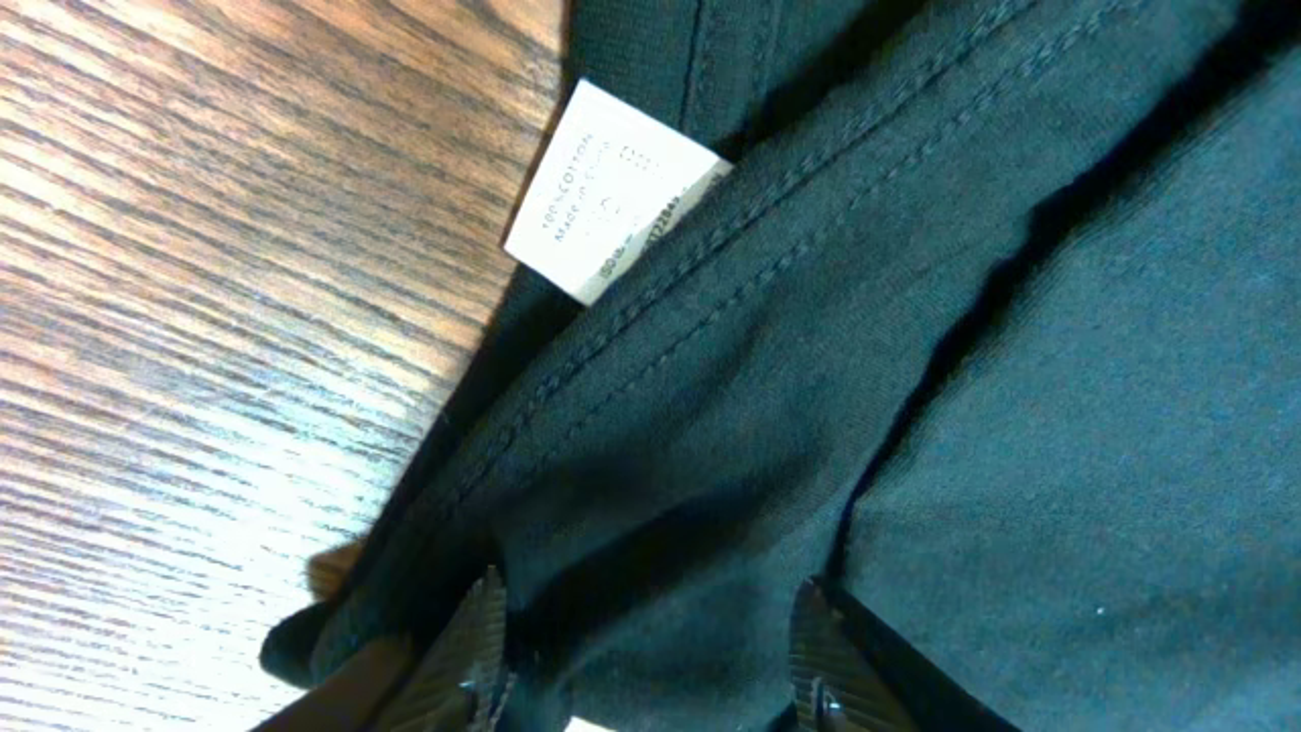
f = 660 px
Work out how far the black fabric located at (923, 385) is from the camera's viewpoint. Give it in cm. A rough figure will do. Use a full sentence.
Looking through the camera, the black fabric located at (923, 385) is about 11 centimeters away.

Does the white label located at (625, 175) have a width larger than 5 centimeters? (yes/no)
No.

How far off is the white label located at (625, 175) from whoever took this picture in cm? A rough figure will do. Use a full sentence.
From where the picture was taken, the white label located at (625, 175) is about 9 centimeters away.

